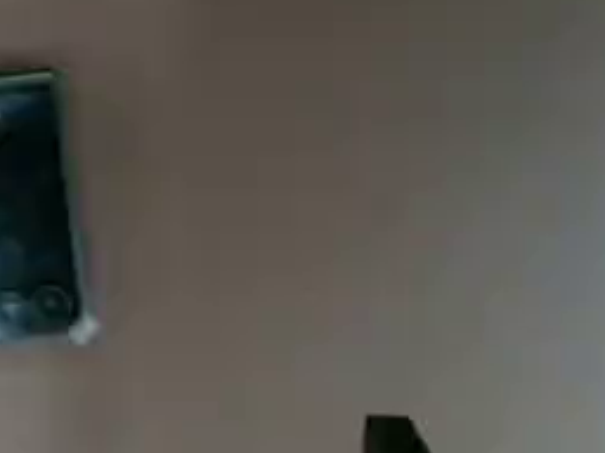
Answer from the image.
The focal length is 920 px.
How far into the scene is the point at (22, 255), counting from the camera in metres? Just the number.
0.281

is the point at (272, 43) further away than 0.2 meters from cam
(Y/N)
Y

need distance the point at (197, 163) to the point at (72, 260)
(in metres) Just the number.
0.051

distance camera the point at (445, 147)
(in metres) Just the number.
0.310

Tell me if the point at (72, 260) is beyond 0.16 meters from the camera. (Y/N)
Y

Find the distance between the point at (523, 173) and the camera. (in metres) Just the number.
0.317

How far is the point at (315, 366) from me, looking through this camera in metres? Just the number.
0.316

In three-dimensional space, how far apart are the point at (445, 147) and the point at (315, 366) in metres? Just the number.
0.084

